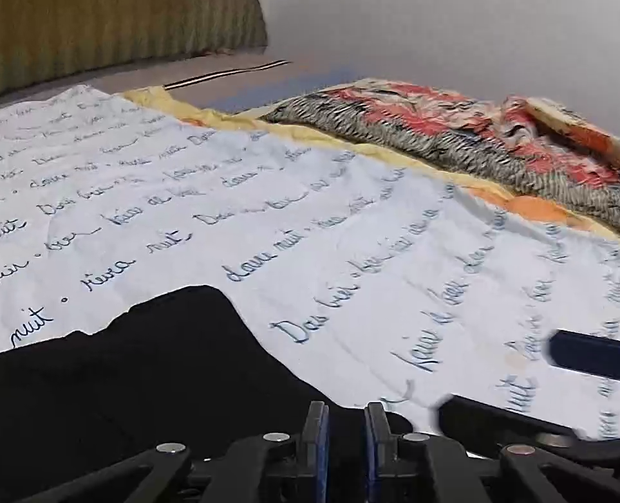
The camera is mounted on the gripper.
(1) Estimate the distance between the camera and the surface at x=406, y=283.
Solution: 35.8 cm
(2) Identify the one closer to the camera: the surface at x=585, y=316 or the surface at x=47, y=391.
Solution: the surface at x=47, y=391
(3) the surface at x=198, y=202 further than 100 cm from cam
Reply YES or NO.
Solution: NO
(4) How far is the surface at x=357, y=45 from where the picture was taken?
Solution: 186.4 cm
